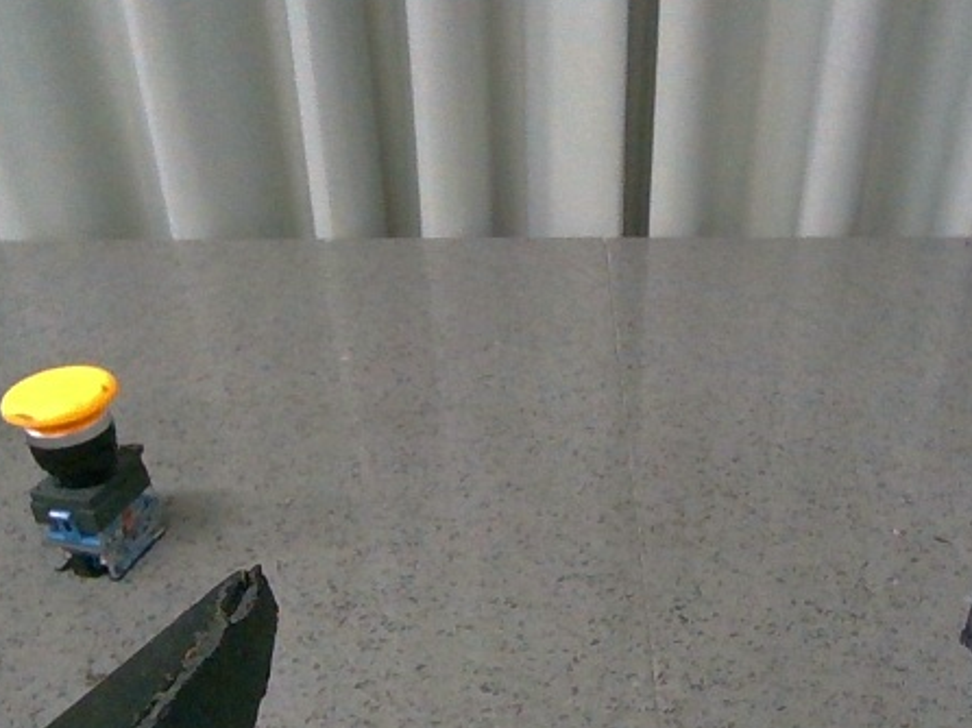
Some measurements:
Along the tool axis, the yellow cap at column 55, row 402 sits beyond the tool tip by 18.9 centimeters.
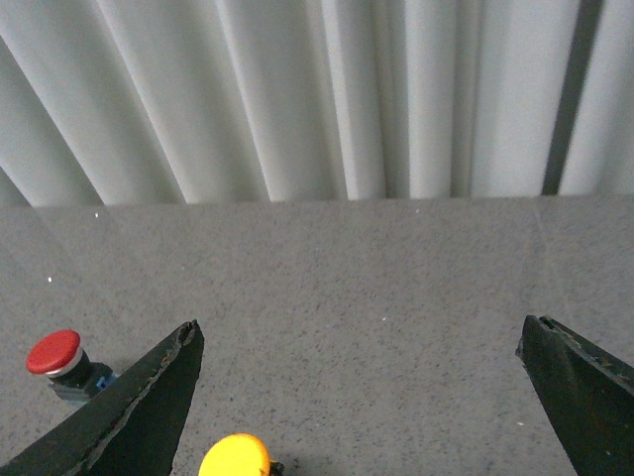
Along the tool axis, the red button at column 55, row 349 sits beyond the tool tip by 14.5 centimeters.
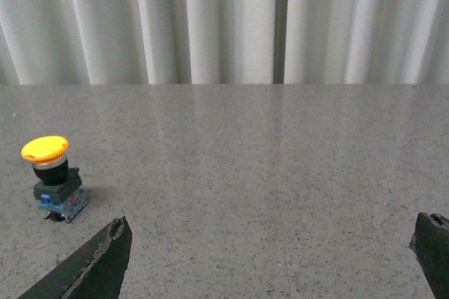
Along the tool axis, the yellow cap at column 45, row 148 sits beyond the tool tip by 19.2 centimeters.
